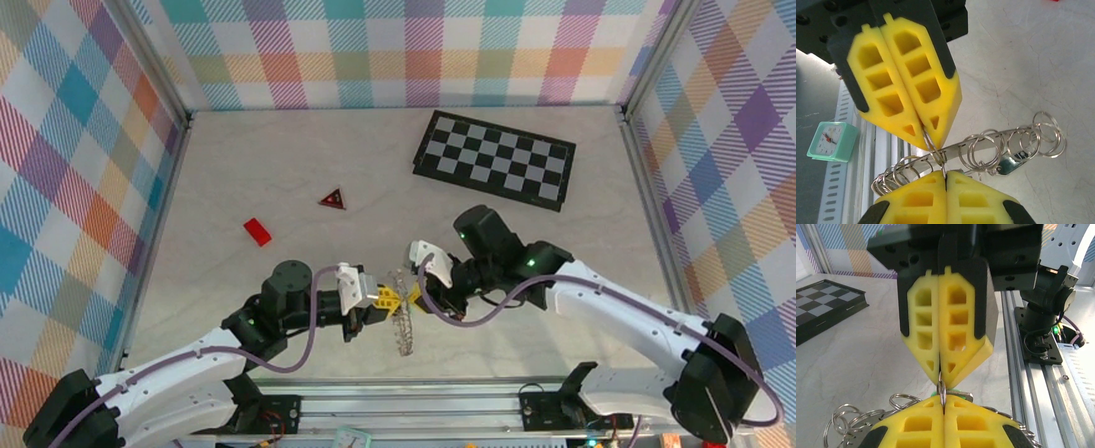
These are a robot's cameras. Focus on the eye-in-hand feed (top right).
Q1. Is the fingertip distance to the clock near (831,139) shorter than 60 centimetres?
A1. Yes

